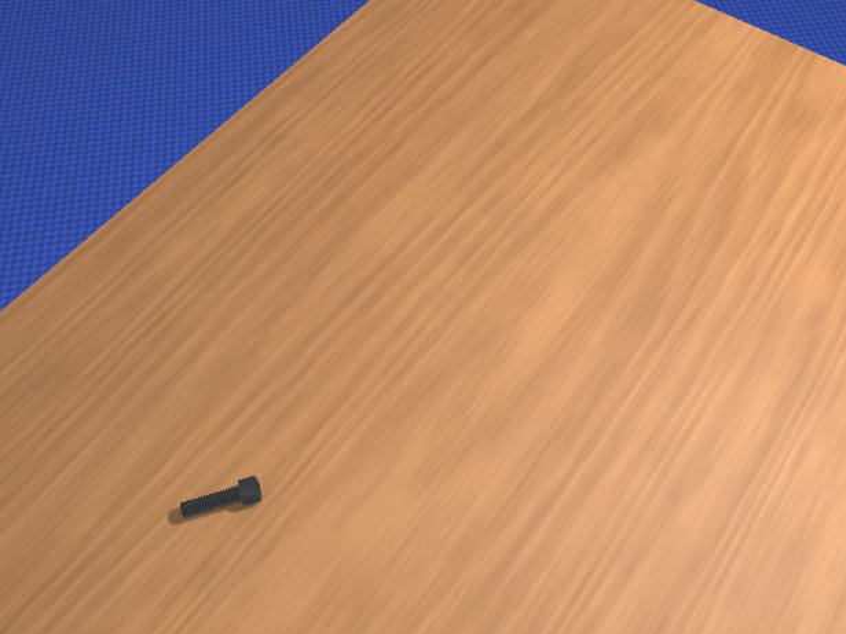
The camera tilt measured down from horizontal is 60°.
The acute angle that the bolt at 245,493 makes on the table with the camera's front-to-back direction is 76°.
